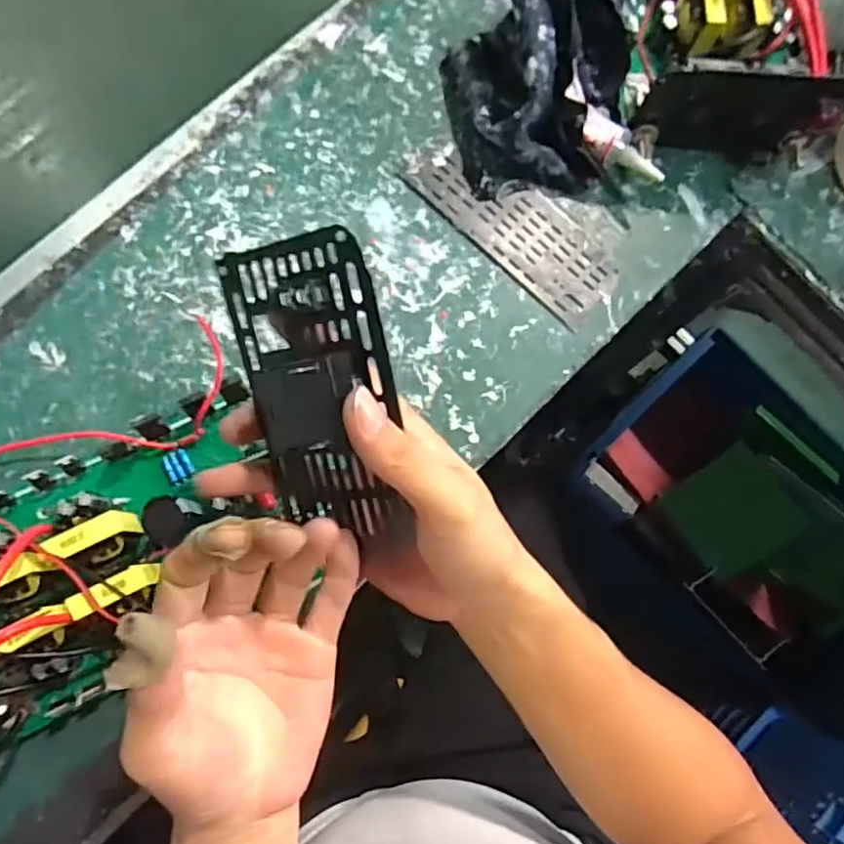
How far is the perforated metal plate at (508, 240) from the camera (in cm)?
39.3
